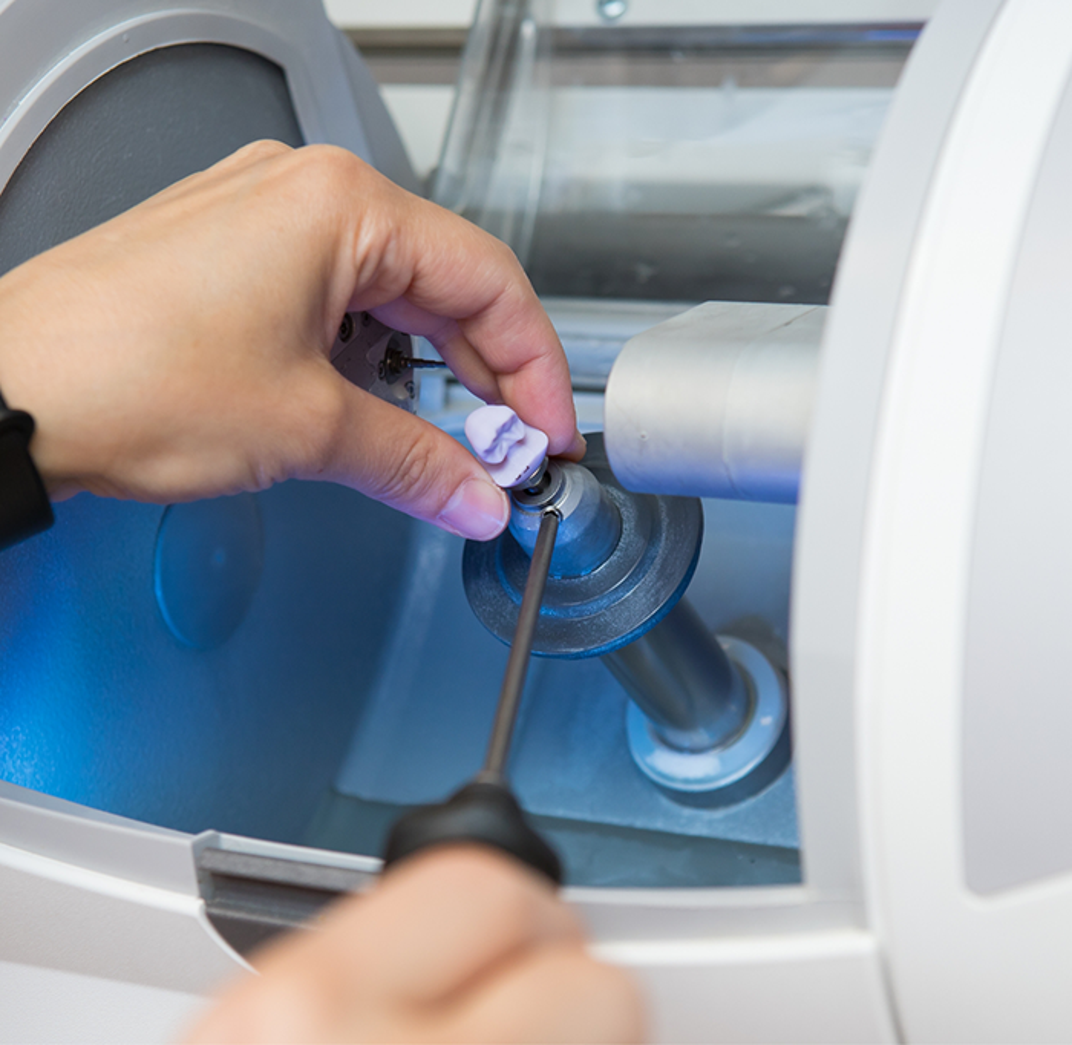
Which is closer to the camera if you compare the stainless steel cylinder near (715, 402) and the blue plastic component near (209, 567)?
The stainless steel cylinder.

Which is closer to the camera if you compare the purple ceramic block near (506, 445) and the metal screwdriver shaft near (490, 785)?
The metal screwdriver shaft.

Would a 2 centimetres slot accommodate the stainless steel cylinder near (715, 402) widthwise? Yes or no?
No.

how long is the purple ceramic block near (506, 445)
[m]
About 0.023 metres.

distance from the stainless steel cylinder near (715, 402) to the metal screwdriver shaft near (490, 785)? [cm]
About 11.5 centimetres.

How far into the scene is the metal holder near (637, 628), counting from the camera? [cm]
About 41.3 centimetres.

